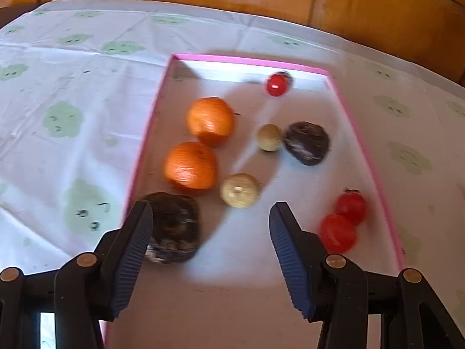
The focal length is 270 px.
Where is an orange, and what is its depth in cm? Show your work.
Position in the image: (210, 116)
Endpoints: (192, 104), (229, 135)
Apparent size = √((229 − 192)² + (135 − 104)²) = 48 px
Real size ≈ 3.9 cm
Distance from the camera = focal length × real size / apparent size = 270 × 3.9 / 48 = 21.9 cm
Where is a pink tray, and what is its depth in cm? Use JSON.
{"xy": [212, 321], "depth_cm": 13.9}
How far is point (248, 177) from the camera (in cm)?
19.0
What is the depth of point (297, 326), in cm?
13.7
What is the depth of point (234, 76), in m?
0.309
